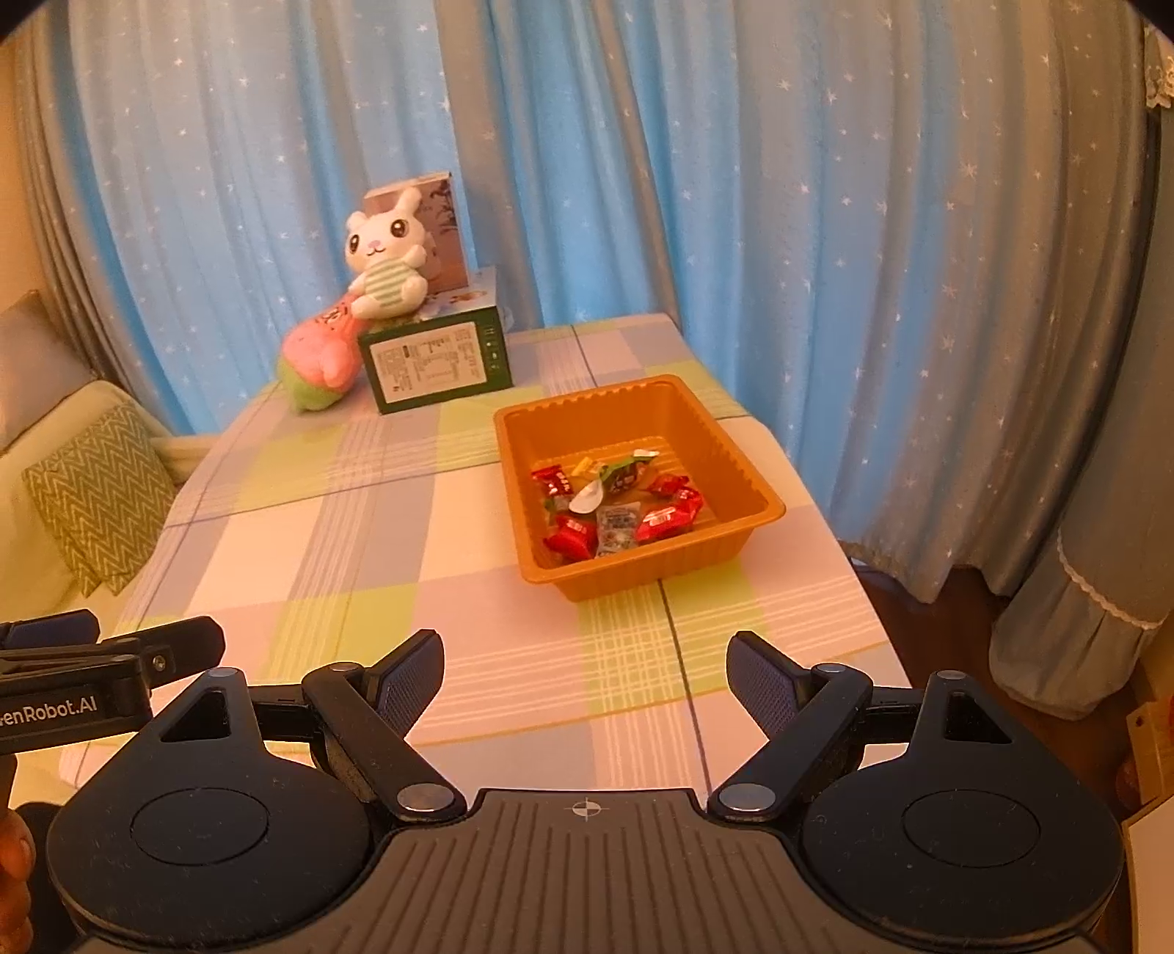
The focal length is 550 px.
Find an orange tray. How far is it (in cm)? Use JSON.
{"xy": [662, 415], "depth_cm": 63.0}
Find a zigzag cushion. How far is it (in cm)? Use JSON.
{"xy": [119, 468], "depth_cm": 105.1}
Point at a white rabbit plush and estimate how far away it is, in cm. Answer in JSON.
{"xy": [385, 246], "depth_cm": 66.7}
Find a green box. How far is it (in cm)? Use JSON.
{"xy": [446, 356], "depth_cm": 73.3}
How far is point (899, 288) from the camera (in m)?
0.877
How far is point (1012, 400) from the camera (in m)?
0.850
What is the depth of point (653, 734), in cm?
36.1
